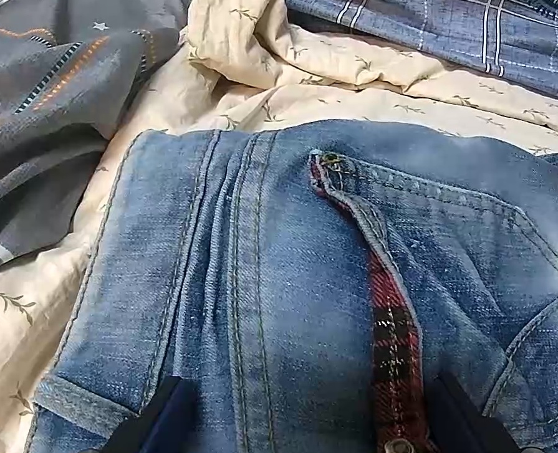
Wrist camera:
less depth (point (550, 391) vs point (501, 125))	point (550, 391)
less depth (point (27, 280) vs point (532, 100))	point (27, 280)
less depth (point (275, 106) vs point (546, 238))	point (546, 238)
